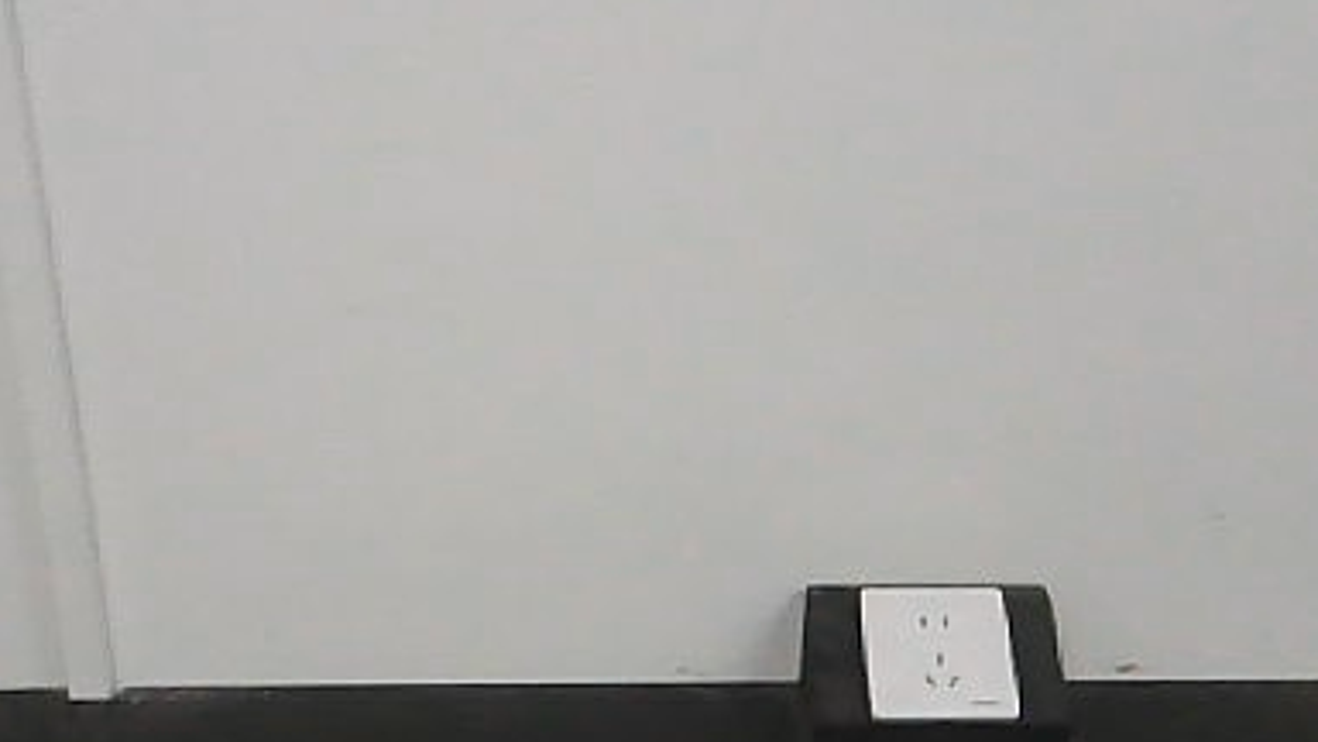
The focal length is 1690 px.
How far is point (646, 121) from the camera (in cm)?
90.6
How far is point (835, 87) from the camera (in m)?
0.900
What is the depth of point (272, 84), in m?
0.895
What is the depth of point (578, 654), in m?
1.047
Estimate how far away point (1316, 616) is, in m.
1.053
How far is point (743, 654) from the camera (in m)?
1.046
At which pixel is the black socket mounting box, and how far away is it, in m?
(894, 675), 0.969 m
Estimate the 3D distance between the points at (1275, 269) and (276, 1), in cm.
56.8
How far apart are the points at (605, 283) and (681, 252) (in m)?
0.046
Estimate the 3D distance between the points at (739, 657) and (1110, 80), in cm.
39.6
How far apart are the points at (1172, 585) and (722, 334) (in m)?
0.320
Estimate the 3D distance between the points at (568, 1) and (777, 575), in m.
0.353
